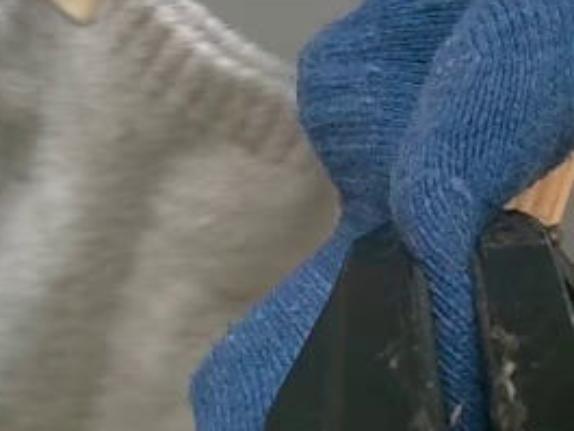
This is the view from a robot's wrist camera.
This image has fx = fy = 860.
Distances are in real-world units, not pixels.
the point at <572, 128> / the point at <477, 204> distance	1.7 centimetres
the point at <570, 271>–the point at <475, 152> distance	1.6 centimetres
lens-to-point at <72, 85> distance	17.1 centimetres
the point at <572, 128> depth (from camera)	9.6 centimetres
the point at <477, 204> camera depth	8.9 centimetres
